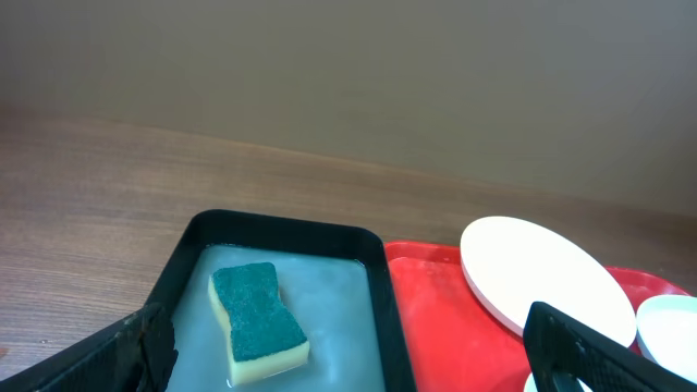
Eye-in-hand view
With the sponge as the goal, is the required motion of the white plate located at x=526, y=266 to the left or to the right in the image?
left
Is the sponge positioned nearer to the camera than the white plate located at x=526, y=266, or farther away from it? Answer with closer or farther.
closer
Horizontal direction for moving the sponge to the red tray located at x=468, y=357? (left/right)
right
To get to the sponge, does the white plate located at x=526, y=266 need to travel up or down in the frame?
down
